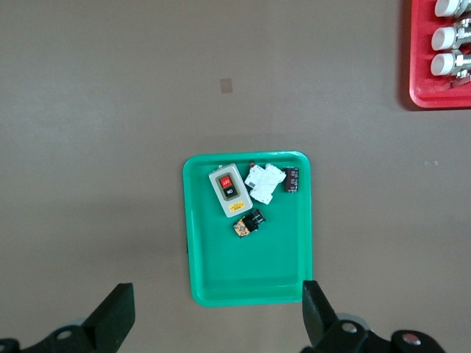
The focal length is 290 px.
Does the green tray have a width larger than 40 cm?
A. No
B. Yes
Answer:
A.
